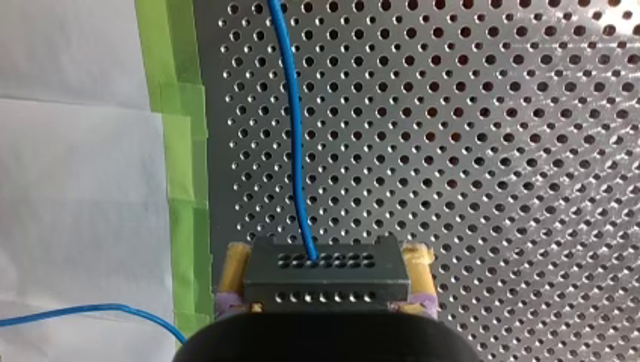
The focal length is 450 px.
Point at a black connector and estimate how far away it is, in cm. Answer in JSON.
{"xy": [328, 275], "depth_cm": 11.3}
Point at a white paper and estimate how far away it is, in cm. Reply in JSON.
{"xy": [77, 151], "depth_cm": 44.0}
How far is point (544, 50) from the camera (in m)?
0.339
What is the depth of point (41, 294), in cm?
52.8
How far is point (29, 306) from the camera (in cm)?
54.1
